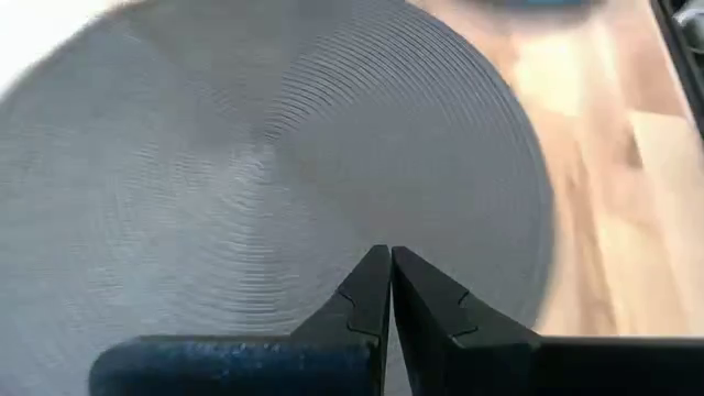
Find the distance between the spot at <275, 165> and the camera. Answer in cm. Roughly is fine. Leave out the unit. 24
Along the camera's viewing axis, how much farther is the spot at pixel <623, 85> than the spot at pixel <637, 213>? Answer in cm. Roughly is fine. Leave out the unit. 6
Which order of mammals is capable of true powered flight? Bats
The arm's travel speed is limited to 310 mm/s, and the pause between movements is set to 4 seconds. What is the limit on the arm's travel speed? 310 mm/s
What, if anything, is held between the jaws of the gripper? Nothing is visibly held between the jaws.
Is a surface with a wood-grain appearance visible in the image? Yes, it is.
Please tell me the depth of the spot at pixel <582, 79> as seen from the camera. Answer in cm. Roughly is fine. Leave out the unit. 31
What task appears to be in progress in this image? The gripper appears to be moving over a round grey surface, although the exact task is unclear.
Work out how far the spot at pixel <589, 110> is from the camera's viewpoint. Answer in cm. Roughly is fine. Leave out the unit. 29
